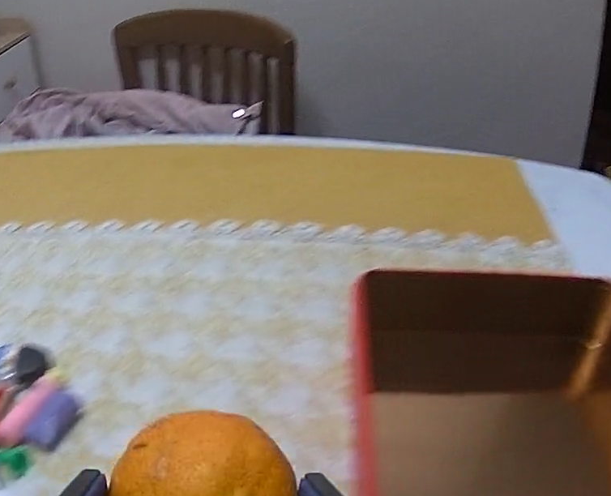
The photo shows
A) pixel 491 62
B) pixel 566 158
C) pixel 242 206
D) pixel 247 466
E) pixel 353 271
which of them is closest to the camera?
pixel 247 466

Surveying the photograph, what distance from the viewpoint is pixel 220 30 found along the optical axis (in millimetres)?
1147

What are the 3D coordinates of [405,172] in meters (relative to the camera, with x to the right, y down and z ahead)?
(0.101, -0.077, 0.601)

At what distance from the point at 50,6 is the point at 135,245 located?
0.990 meters

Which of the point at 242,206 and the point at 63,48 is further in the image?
the point at 63,48

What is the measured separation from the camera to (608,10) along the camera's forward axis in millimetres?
2521

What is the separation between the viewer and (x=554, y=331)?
387 mm

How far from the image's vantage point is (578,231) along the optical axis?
1.736 ft

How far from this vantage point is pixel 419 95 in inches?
51.71

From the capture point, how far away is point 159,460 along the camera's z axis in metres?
0.127

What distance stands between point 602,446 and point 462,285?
0.133m

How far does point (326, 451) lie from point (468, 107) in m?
1.145

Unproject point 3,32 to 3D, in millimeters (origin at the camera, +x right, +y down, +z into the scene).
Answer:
(-650, -513, 1181)

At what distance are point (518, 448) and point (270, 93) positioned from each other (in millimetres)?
967

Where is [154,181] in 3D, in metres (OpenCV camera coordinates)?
(-0.149, -0.069, 0.590)

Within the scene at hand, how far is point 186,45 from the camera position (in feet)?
3.991

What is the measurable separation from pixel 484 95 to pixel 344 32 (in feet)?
1.119

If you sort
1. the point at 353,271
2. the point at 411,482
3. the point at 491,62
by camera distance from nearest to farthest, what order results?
the point at 411,482
the point at 353,271
the point at 491,62

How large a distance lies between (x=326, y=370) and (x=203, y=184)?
10.55 inches

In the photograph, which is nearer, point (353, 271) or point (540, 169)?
point (353, 271)

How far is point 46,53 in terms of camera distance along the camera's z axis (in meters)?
1.266

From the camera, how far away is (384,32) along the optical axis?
4.071ft

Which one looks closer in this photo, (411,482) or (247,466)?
(247,466)
